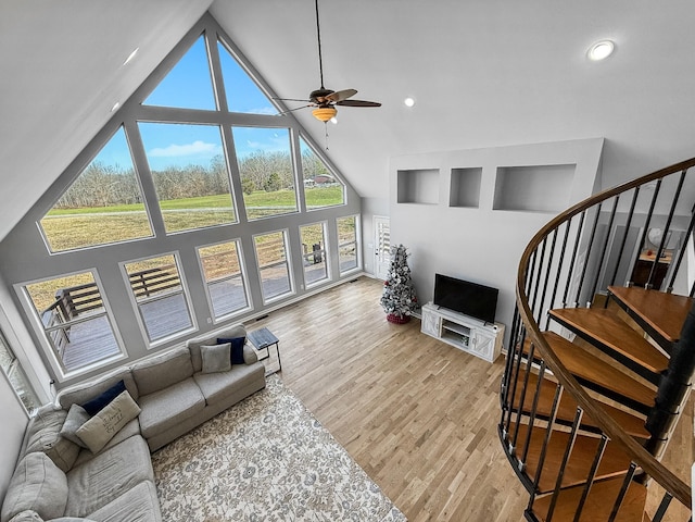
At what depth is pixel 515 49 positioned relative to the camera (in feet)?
9.58

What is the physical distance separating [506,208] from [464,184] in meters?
0.86

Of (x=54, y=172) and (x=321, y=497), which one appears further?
(x=54, y=172)

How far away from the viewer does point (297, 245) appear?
6918 mm

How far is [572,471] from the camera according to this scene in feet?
5.55

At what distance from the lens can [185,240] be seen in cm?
527

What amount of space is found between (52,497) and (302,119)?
6.53 m

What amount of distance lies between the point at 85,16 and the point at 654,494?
6.20 meters

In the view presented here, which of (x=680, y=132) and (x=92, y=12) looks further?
(x=680, y=132)

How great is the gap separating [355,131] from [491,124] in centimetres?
248

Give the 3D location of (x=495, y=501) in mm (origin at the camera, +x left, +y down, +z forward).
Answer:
(-1495, 2426, 2863)

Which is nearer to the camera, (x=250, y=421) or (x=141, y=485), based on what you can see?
(x=141, y=485)

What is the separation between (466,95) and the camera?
143 inches

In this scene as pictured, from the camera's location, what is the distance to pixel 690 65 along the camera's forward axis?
2.41m

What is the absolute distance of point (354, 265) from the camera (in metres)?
8.66

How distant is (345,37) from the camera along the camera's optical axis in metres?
3.65

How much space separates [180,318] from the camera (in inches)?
232

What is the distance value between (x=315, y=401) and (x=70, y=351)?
428cm

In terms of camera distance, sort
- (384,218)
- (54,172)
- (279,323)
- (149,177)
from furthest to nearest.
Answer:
(384,218) > (279,323) > (149,177) > (54,172)

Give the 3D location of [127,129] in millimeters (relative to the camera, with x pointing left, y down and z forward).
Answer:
(3509, -2088, 4531)

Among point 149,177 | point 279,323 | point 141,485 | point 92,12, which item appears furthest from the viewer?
point 279,323

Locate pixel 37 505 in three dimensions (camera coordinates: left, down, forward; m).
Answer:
(2.57, 2.02, 2.35)

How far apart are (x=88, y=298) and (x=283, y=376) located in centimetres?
338
